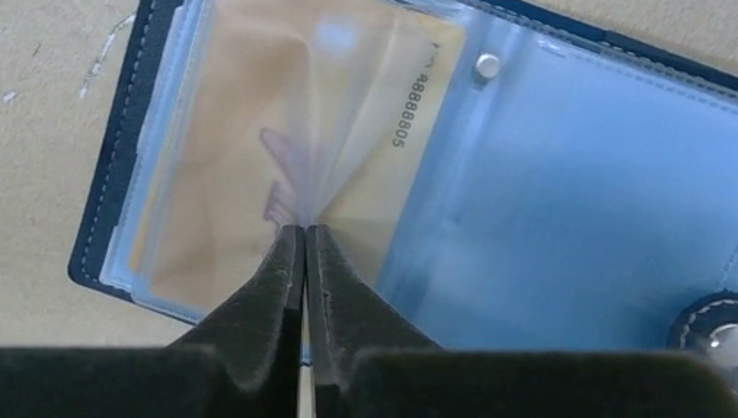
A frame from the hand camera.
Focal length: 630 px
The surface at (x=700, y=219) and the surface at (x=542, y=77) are 5.0 centimeters apart.
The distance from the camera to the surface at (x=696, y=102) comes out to 14.7 centimeters.
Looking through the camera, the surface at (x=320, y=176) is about 14.7 centimeters away.
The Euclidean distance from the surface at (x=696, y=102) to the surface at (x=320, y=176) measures 8.6 centimeters.
